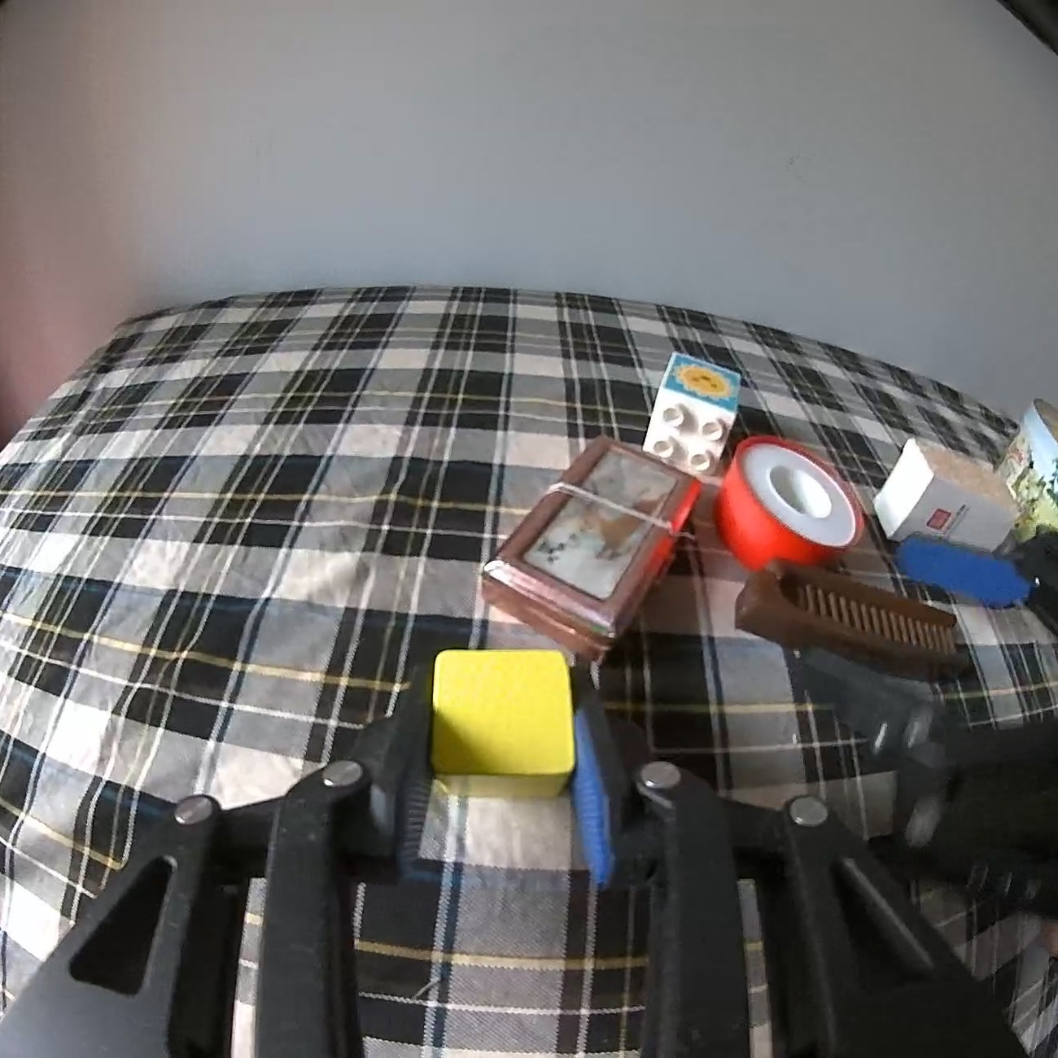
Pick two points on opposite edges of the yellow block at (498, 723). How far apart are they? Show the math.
Actual size ≈ 2.9 cm
Opposite edges: (433, 723), (572, 723)
Size in the image = 572 − 433 = 139 px
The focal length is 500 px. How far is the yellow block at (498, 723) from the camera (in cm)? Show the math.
Distance = focal length × actual size / size in the image = 500 × 2.9 / 139 = 10.4 cm
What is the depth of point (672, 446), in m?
0.18
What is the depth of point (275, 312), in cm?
28.1
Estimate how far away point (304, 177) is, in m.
0.24
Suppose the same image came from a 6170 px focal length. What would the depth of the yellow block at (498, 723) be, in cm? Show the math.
Distance = focal length × actual size / size in the image = 6170 × 2.9 / 139 = 128.7 cm
